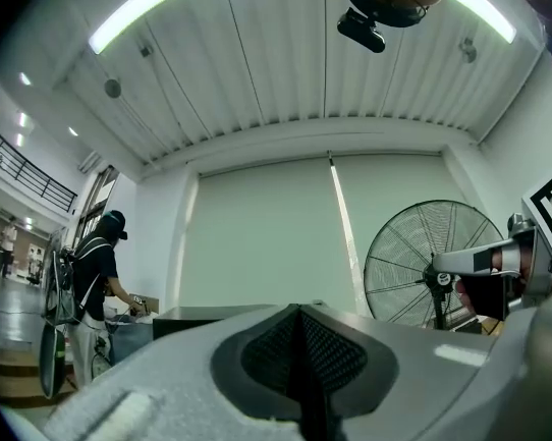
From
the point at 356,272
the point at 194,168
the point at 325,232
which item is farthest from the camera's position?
the point at 194,168

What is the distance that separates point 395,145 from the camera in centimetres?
153.6

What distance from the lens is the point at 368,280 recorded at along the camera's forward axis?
0.65 meters

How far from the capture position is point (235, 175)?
6.324ft

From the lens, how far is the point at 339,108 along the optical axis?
1502mm

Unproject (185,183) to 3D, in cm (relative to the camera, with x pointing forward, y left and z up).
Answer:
(183.5, 114.9, 47.3)

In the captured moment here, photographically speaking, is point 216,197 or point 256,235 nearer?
point 256,235

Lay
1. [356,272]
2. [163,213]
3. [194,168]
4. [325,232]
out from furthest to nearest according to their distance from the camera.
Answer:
[194,168], [163,213], [325,232], [356,272]

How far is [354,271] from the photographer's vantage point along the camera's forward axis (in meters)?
1.18

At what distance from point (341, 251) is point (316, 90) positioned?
1.69 metres

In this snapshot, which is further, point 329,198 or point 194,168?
point 194,168

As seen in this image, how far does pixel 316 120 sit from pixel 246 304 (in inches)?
83.97

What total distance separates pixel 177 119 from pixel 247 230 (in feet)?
5.34

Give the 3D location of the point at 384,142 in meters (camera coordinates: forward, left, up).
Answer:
(1.540, -1.320, 1.018)

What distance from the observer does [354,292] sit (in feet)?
3.63

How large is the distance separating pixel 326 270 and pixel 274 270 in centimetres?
46.6

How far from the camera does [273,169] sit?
1.84 meters

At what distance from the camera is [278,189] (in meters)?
1.70

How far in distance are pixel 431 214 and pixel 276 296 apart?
4.150 feet

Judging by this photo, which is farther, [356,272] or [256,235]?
[256,235]

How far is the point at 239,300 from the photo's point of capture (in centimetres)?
129.7

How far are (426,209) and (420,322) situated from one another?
22.79 inches

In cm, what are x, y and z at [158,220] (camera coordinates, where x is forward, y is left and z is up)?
(167.7, 144.0, 1.9)
